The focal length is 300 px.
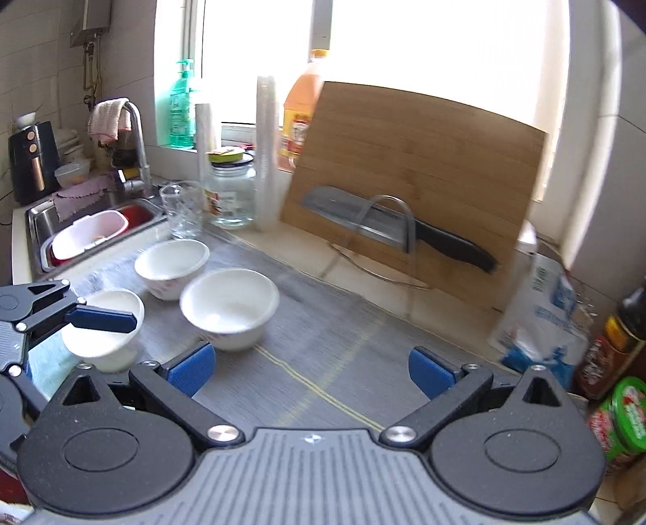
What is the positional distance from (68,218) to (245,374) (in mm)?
1032

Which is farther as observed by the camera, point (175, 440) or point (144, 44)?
point (144, 44)

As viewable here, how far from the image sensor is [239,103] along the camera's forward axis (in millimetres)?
748

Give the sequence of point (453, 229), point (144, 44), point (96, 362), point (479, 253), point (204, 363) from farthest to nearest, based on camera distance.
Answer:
point (144, 44), point (453, 229), point (479, 253), point (96, 362), point (204, 363)

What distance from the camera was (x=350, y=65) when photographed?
507mm

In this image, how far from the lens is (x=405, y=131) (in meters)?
0.365

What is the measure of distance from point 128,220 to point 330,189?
51.7 cm

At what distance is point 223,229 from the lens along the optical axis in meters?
0.571

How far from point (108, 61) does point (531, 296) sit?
1.634 meters

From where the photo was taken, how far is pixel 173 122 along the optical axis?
77.0 cm

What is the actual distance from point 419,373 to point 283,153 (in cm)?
52.1

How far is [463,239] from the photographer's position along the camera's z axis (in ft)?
1.069

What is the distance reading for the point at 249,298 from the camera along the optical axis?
373mm

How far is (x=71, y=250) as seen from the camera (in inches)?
22.67

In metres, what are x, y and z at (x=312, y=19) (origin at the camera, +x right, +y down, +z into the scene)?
(0.001, -0.538, 0.456)

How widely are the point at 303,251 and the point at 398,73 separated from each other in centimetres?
40.2

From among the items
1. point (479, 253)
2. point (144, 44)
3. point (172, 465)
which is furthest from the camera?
point (144, 44)

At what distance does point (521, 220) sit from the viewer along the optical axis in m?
0.298

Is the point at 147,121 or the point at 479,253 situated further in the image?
the point at 147,121

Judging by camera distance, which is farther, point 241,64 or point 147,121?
point 147,121

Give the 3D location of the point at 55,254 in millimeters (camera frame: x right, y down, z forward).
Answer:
(-578, -49, 491)

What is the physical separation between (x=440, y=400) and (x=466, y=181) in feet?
1.130

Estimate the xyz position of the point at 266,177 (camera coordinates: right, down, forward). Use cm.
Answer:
(-8.3, -17.9, 52.0)
